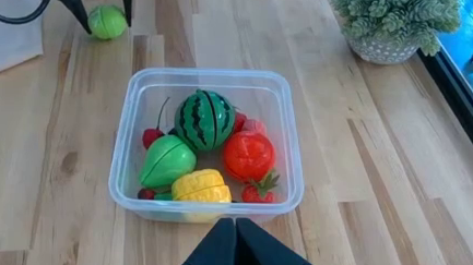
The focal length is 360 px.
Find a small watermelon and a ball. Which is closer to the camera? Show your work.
Small watermelon: pixel (205, 115), depth ≈ 36.8 cm
Ball: pixel (106, 17), depth ≈ 49.1 cm
Compare the depths: 36.8 < 49.1
Closer: small watermelon
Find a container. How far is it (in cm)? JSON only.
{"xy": [255, 88], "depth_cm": 39.2}
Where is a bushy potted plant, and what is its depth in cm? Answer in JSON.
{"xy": [398, 8], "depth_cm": 40.3}
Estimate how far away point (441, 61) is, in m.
0.473
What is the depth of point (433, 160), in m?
0.402
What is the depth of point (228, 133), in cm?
37.9
